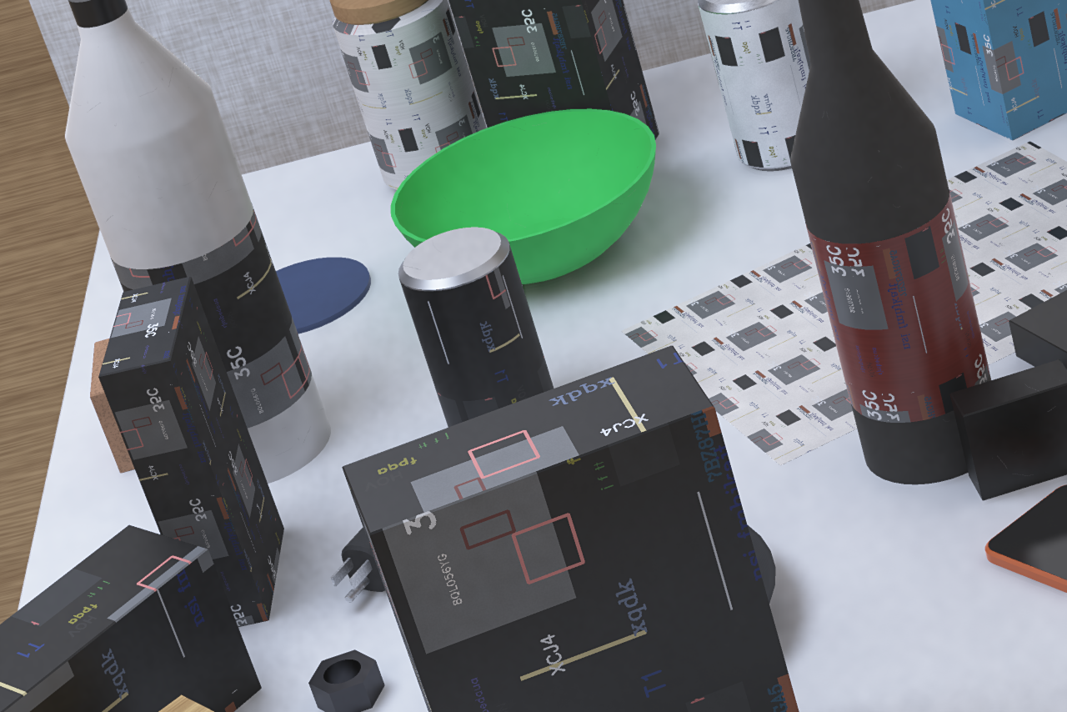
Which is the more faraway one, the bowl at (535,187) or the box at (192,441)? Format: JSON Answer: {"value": "bowl"}
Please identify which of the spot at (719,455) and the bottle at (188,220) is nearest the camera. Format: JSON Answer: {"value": "spot at (719,455)"}
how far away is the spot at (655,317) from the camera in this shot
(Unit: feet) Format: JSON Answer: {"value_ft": 5.9}
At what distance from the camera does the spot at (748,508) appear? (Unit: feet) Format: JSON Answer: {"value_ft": 5.3}
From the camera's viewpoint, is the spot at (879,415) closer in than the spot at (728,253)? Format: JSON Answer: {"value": true}
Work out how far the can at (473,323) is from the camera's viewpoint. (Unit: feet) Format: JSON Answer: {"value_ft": 5.5}
